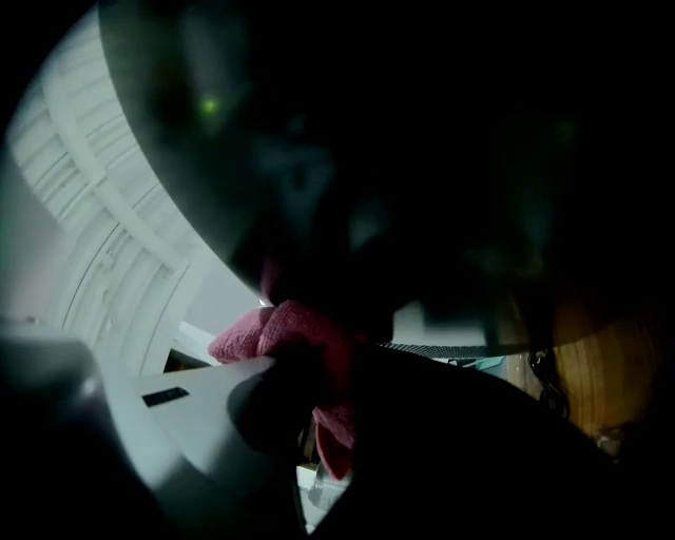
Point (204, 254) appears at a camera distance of 4.4 ft.
